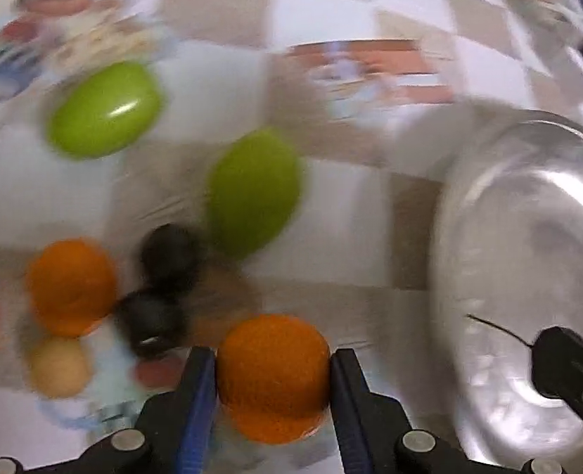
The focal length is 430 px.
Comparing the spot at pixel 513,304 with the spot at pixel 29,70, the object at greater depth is the spot at pixel 513,304.
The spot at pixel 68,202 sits 17.6 centimetres from the camera.
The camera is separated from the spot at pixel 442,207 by 18.6 centimetres.
